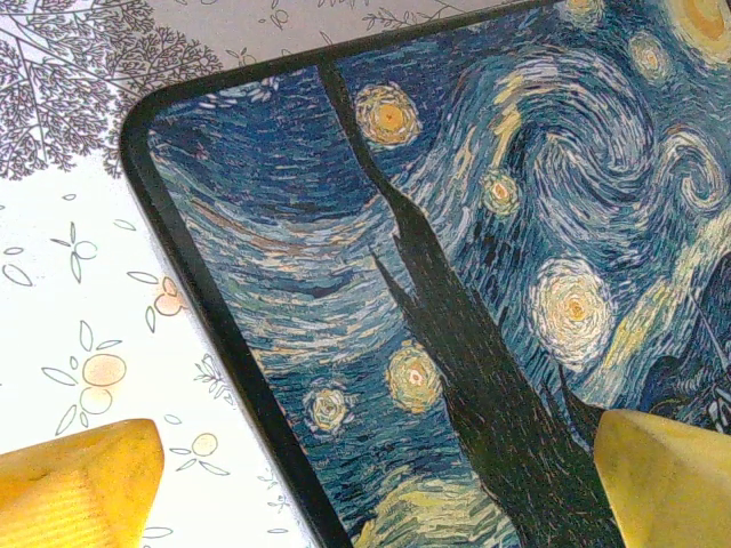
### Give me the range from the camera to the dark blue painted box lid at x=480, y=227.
117 mm

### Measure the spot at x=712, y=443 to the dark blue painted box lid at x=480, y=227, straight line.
66 mm

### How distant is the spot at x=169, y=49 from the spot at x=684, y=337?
215 mm

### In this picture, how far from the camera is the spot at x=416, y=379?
104 mm

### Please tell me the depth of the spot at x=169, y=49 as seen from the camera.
176 mm

